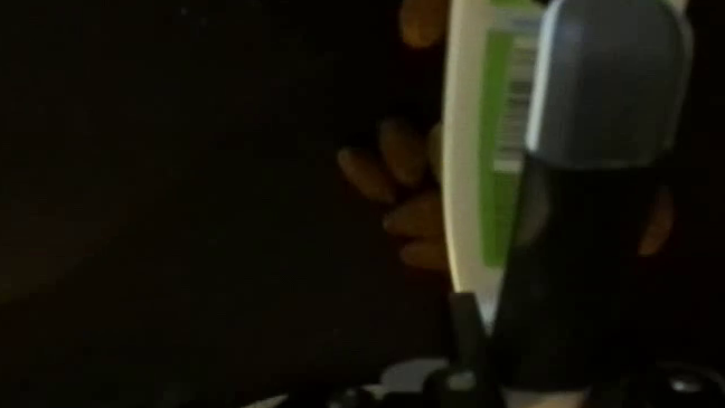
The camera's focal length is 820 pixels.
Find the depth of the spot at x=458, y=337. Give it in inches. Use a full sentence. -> The spot at x=458, y=337 sits 5.8 in from the camera.
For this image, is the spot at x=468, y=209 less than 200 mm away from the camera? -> yes
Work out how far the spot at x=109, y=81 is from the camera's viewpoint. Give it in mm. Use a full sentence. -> From the lens, the spot at x=109, y=81 is about 192 mm away.
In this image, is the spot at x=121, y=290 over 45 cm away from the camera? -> no
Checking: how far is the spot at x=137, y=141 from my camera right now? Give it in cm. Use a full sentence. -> The spot at x=137, y=141 is at a depth of 19.9 cm.
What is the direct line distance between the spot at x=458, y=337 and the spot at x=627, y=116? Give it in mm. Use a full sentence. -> The direct distance between the spot at x=458, y=337 and the spot at x=627, y=116 works out to 50 mm.
